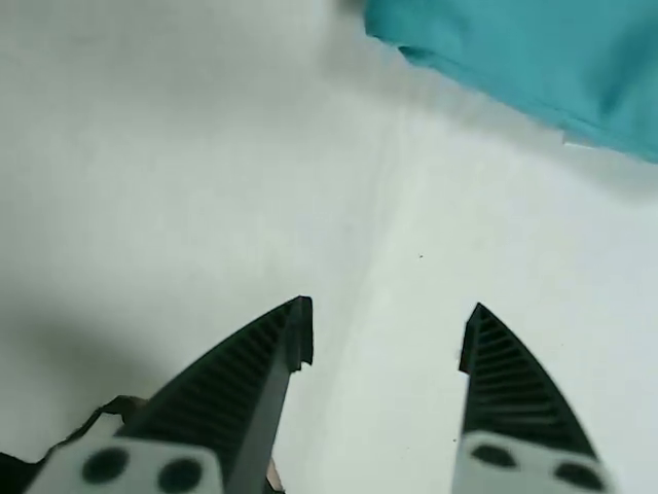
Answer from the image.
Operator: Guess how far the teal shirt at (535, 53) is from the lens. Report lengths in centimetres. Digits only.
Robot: 15.2
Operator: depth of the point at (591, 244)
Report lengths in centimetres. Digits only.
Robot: 20.4
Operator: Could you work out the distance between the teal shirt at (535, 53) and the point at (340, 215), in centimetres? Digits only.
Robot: 9.4
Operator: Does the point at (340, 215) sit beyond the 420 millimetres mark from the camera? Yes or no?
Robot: No.
